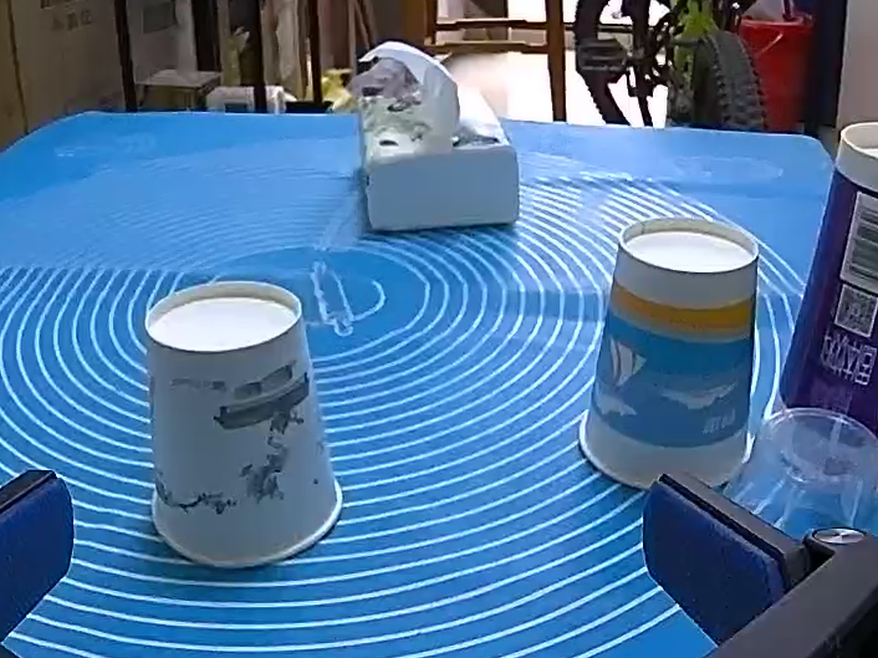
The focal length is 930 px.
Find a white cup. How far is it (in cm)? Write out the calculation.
Position in the image: (246, 491)
Opposite edges: (239, 283), (248, 566)
Apparent size = sqrt((248 - 239)^2 + (566 - 283)^2) = 283 px
Physical size ≈ 8.9 cm
Distance from the camera = focal length * physical size / apparent size = 930 * 8.9 / 283 = 29.2 cm
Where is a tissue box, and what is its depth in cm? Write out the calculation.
Position in the image: (419, 188)
Opposite edges: (364, 165), (515, 155)
Apparent size = sqrt((515 - 364)^2 + (165 - 155)^2) = 151 px
Physical size ≈ 8.3 cm
Distance from the camera = focal length * physical size / apparent size = 930 * 8.3 / 151 = 51.1 cm
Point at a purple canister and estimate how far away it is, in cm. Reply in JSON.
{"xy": [874, 351], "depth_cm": 27.4}
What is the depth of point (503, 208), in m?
0.515
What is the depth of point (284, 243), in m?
0.515
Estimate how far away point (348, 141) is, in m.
0.670
